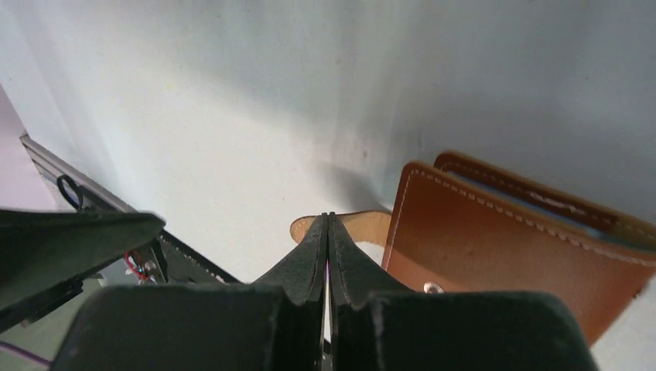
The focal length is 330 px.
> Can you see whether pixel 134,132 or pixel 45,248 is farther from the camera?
Pixel 134,132.
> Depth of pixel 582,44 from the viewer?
88 mm.
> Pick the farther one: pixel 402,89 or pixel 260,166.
Pixel 260,166.
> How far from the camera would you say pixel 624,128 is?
91 mm.
